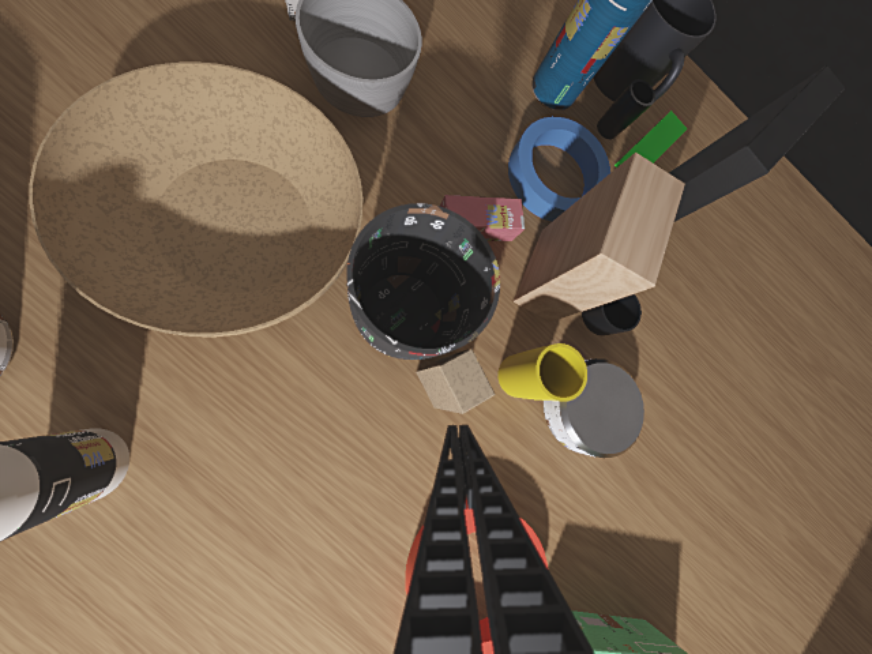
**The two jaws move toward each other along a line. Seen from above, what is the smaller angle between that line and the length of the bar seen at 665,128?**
43°.

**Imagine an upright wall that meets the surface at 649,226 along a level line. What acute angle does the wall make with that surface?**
90°.

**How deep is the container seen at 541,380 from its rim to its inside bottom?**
6.9cm.

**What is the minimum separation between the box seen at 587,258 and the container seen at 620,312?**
2.6cm.

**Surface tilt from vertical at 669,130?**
90°.

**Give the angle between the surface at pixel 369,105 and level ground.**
78°.

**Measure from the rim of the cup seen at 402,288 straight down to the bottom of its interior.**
10.3cm.

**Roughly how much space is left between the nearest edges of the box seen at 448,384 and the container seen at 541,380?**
3.8cm.

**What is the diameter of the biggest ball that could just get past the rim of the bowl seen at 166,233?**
19.5cm.

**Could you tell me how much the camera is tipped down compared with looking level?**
73°.

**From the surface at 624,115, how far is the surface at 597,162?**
6.1cm.

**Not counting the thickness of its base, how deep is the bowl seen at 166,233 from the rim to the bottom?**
5.0cm.

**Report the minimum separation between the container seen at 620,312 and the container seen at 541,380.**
7.1cm.

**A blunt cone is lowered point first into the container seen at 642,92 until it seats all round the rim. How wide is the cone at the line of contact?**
2.5cm.

